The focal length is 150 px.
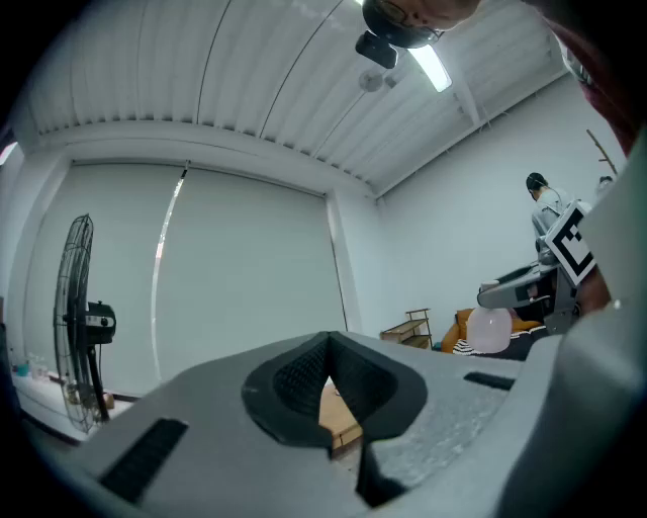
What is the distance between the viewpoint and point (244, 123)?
1.237 metres

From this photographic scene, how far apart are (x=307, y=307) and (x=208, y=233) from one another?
1.141 meters

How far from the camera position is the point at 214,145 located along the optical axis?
1166 millimetres

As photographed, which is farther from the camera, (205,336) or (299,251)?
(299,251)

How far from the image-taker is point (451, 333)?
1.286 meters

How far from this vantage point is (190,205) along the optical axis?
3.581ft

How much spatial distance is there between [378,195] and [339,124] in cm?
139.7

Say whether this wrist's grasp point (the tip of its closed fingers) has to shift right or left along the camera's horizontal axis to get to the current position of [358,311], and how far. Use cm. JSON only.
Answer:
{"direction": "right", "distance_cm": 34.8}

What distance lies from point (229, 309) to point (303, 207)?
1406 mm

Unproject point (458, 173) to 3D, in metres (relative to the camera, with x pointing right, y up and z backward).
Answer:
(1.876, 1.170, -1.576)

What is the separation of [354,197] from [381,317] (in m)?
1.754

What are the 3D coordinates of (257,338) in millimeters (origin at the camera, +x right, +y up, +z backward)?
(-547, -664, -1093)

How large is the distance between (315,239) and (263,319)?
105.8 centimetres

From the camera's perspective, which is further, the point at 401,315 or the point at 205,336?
the point at 401,315

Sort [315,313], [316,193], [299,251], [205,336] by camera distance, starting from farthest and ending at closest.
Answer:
[316,193] > [299,251] > [315,313] > [205,336]

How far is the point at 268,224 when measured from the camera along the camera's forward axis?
151.5 centimetres

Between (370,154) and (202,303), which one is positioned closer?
(202,303)

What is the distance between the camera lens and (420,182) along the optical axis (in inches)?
81.03

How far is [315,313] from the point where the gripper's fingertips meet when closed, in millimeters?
1466

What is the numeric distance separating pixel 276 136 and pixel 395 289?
255.9 centimetres

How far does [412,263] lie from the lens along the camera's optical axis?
83.83 inches

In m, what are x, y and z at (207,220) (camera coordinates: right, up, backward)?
(-1.053, 0.330, -1.159)

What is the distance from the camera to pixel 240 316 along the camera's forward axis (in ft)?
3.546

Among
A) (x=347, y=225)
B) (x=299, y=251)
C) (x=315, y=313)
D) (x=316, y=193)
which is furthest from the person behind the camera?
(x=316, y=193)

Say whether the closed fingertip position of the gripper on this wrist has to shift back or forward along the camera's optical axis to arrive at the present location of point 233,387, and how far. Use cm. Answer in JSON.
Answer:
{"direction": "back", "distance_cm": 6.6}

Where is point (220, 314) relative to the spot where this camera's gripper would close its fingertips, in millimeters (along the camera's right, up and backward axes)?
(-807, -390, -892)

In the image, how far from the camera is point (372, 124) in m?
1.491
